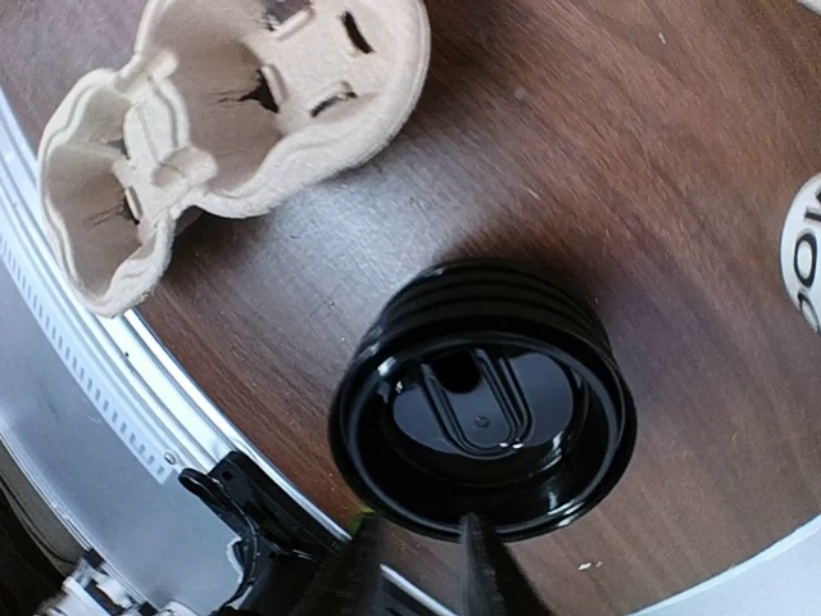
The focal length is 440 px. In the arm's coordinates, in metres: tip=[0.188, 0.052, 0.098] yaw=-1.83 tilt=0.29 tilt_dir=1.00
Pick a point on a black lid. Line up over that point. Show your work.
Black lid: pixel (482, 403)
Spot straight below the gripper: (458, 443)
Offset right in the picture ≈ 0.006 m
Offset up in the picture ≈ 0.016 m
Picture right, in the arm's axes = (cos(yaw), sin(yaw)) = (cos(-1.83), sin(-1.83)) = (-0.256, -0.967)
Picture up, in the arm's axes = (-sin(yaw), cos(yaw)) = (0.967, -0.256)
Move = offset right × picture right + offset up × picture up = 0.006 × (-0.256, -0.967) + 0.016 × (0.967, -0.256) = (0.014, -0.010) m
New position = tip + move = (0.188, 0.052) + (0.014, -0.010) = (0.202, 0.042) m
Distance to move = √(0.014² + (-0.010)²) = 0.017 m
Lined up to begin with (within 0.02 m)? 0.017 < 0.02, so yes
